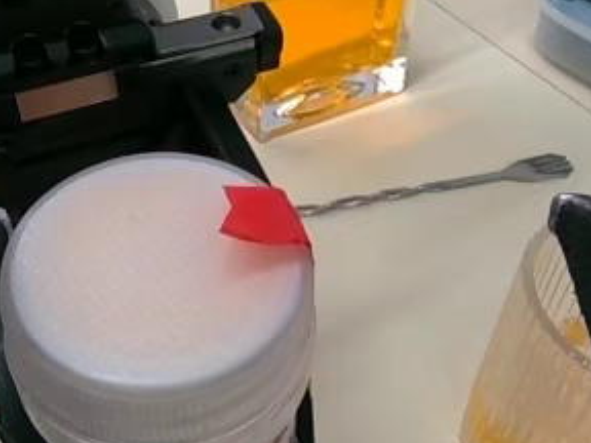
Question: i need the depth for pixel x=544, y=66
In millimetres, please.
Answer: 454

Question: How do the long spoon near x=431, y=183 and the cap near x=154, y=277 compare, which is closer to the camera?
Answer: cap

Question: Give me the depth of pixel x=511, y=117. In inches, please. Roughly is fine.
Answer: 17

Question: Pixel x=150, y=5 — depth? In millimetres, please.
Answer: 167

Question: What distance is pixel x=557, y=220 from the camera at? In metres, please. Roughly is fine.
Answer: 0.11

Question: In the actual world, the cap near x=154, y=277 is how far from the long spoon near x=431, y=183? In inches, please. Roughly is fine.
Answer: 12

